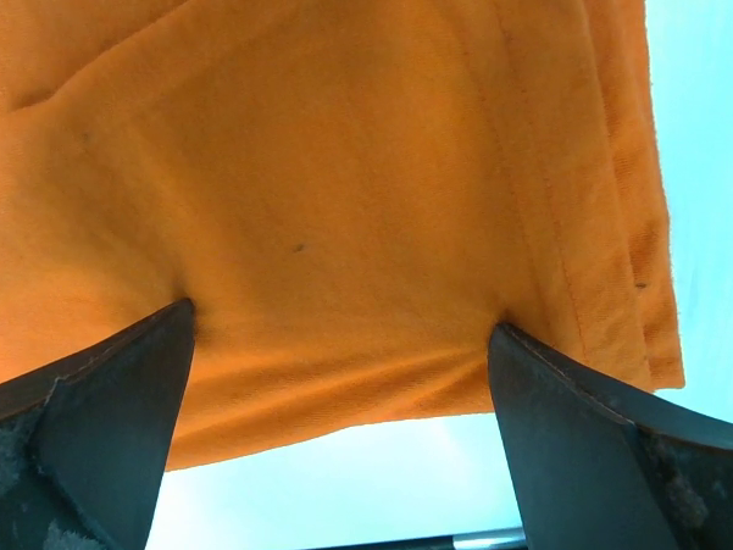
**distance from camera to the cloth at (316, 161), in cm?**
11.5 cm

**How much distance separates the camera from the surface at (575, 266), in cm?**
12.6 cm

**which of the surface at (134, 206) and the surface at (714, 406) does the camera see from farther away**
the surface at (714, 406)

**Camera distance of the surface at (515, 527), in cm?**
23.3 cm

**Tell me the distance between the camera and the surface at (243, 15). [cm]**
9.9 cm

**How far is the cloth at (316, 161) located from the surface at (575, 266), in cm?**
6.5 cm

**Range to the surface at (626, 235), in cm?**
12.4 cm

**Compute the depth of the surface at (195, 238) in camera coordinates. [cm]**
12.8 cm

